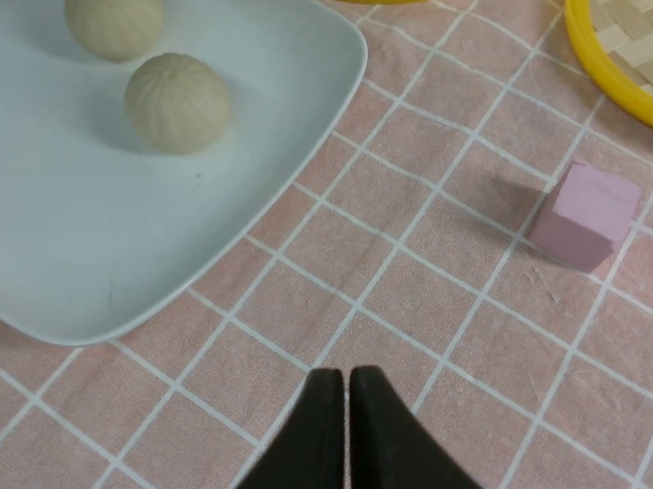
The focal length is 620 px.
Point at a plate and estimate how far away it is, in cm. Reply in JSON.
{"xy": [69, 224], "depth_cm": 31.9}
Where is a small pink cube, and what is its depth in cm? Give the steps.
Pixel: (580, 230)
Endpoints: (564, 261), (608, 173)
Size in the image = sqrt((608 - 564)^2 + (261 - 173)^2) = 98 px
Actual size: about 4.7 cm
Distance from the camera = focal length * actual size / size in the image = 620 * 4.7 / 98 = 29.7 cm
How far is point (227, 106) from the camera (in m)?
0.329
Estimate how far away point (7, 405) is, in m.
0.282
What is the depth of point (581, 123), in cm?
35.6
